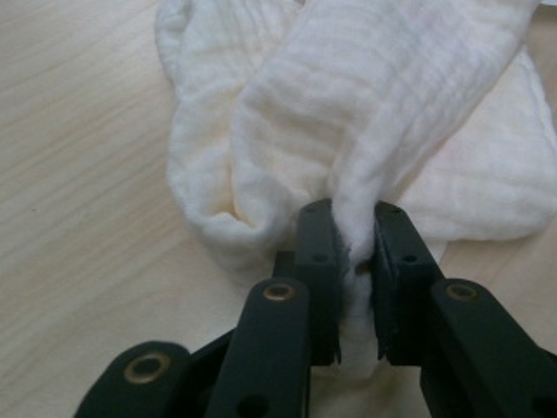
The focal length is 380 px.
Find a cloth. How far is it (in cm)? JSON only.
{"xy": [361, 101], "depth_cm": 11.0}
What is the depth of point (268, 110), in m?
0.112
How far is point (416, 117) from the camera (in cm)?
11.4
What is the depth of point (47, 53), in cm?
15.8
